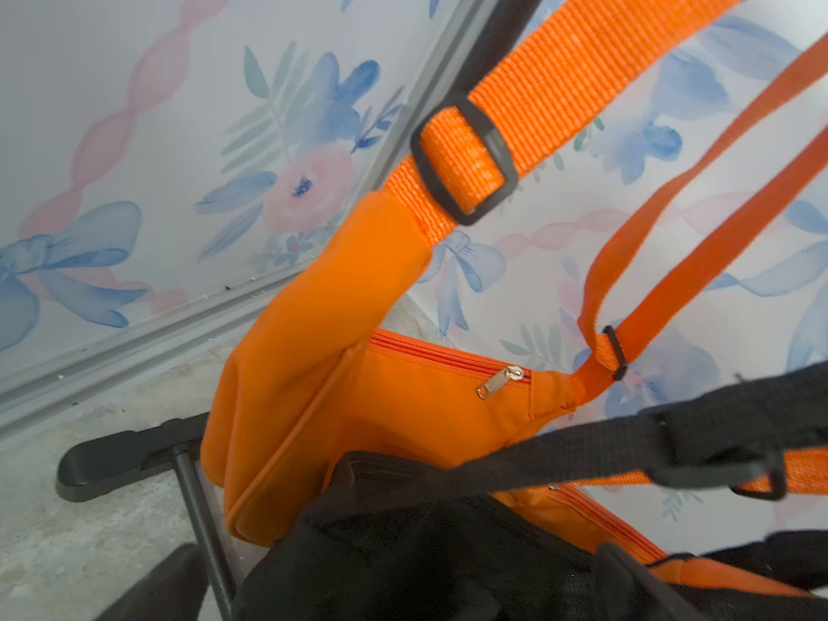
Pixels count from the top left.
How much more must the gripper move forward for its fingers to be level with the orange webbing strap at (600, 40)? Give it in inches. 1.5 inches.
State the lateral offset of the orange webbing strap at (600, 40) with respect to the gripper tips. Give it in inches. Right by 1.6 inches.
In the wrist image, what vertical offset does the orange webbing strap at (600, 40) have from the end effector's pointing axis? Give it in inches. Up by 3.9 inches.
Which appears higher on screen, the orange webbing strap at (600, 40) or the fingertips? The orange webbing strap at (600, 40).
